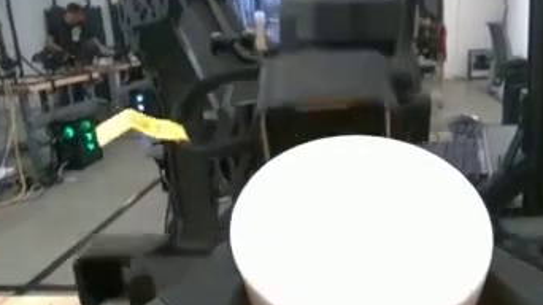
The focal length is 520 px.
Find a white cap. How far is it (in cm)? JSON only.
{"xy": [362, 224], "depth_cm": 8.8}
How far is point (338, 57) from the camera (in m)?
0.204
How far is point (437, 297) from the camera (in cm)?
7.7
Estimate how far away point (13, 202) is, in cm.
393.7
